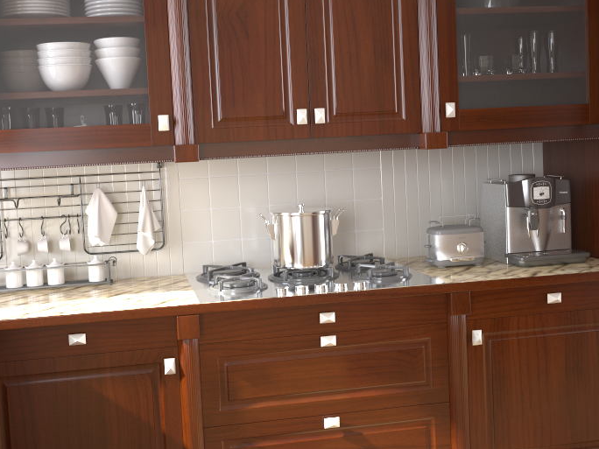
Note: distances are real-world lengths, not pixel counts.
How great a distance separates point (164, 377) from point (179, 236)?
70cm

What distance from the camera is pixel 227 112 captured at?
2.52 m

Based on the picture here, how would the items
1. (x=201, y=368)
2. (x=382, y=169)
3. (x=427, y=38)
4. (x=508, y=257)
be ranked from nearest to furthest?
(x=201, y=368) → (x=427, y=38) → (x=508, y=257) → (x=382, y=169)

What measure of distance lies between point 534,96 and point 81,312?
1.71 meters

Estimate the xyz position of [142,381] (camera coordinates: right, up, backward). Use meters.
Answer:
(-0.49, -0.49, -2.42)

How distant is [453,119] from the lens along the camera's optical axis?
2.70 m

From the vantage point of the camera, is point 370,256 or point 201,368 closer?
point 201,368

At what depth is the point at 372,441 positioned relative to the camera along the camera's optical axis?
8.57 ft

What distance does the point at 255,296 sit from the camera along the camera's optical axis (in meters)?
2.48

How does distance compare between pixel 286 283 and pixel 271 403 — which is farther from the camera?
pixel 286 283

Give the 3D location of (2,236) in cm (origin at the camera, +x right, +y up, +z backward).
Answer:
(-111, -5, -284)

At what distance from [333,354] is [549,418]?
0.81m

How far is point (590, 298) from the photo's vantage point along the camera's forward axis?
108 inches

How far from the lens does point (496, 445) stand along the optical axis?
107 inches

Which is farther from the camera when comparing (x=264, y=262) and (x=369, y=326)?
(x=264, y=262)

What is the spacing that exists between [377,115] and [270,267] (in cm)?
79

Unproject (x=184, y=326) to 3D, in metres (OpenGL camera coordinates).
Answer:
(-0.36, -0.32, -2.40)

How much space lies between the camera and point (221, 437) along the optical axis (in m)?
2.50

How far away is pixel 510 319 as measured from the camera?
268cm

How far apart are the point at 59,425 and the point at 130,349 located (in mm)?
316

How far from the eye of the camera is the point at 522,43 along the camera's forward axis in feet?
8.99

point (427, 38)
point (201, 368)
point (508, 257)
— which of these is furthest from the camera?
point (508, 257)

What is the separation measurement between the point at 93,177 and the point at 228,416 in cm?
105
